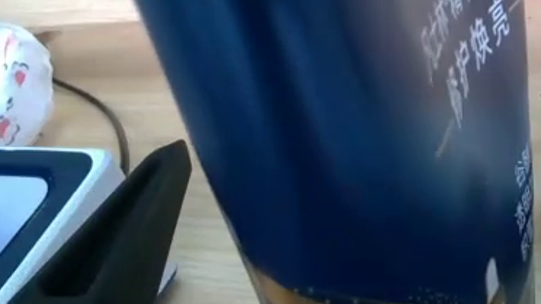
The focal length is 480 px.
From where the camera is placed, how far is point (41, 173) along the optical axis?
0.177 meters

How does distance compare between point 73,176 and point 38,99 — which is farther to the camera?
point 38,99

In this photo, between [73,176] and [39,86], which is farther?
[39,86]

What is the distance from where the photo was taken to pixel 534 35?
0.323 metres

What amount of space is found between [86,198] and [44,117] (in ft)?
0.664

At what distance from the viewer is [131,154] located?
0.315 metres

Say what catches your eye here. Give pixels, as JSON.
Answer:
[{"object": "tube", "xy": [368, 162]}]

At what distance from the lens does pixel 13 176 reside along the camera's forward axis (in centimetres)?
18.1

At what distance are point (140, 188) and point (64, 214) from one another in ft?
0.199

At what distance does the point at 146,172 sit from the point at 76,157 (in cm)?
8.1

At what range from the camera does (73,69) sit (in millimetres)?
457

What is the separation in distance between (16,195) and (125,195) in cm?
8.8

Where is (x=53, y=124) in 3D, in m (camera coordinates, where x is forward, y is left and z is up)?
(0.374, 0.157, 0.020)

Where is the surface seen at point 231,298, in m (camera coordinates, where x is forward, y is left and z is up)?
(0.201, 0.015, -0.062)

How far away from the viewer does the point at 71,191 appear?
0.533ft

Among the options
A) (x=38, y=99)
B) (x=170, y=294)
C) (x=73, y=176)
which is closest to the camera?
(x=73, y=176)

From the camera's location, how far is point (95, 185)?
167 millimetres

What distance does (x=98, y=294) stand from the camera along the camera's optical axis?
0.079m
